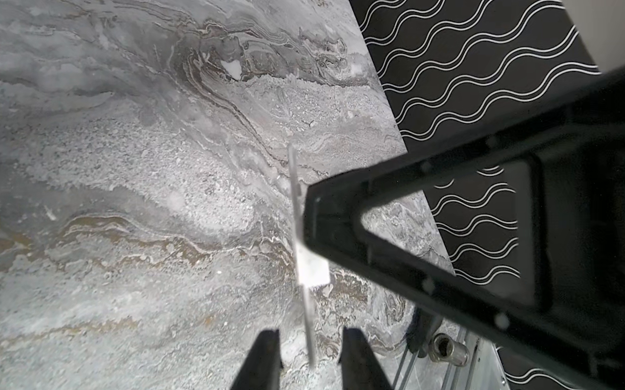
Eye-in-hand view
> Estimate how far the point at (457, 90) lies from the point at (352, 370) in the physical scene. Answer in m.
0.519 metres
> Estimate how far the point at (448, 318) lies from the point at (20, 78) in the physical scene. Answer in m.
0.222 metres
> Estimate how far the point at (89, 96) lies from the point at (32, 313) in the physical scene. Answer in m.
0.111 metres
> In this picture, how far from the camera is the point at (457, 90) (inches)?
20.2 inches
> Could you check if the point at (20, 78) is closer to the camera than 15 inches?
yes
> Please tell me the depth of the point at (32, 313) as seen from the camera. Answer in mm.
158 millimetres
